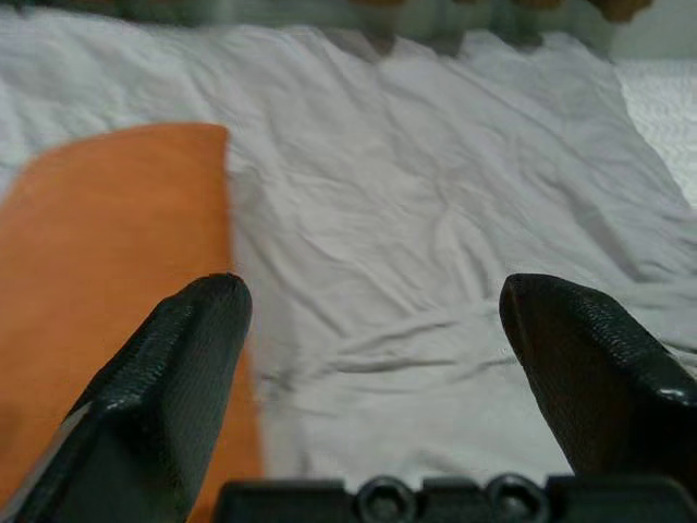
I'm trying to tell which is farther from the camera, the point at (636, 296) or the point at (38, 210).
point at (636, 296)

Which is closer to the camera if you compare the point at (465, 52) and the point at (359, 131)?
point at (359, 131)

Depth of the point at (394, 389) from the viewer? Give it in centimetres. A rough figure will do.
30

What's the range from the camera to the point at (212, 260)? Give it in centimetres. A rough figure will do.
30

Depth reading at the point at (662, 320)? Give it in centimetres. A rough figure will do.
35

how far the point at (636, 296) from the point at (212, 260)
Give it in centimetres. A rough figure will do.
34

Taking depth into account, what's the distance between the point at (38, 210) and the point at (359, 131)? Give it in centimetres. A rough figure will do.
41

